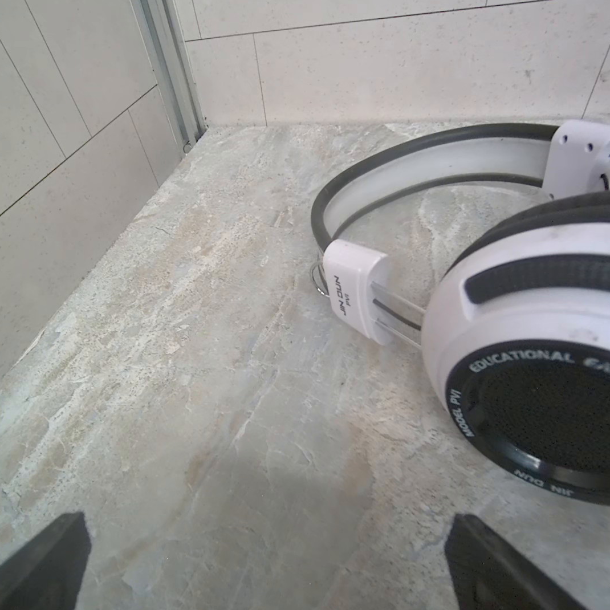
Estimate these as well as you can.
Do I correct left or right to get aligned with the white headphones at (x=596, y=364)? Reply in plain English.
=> The answer is right.
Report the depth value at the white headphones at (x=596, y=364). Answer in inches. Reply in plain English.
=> I'd estimate 3.8 inches.
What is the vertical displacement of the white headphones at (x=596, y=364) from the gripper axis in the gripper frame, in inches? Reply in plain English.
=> Go 1.3 inches up.
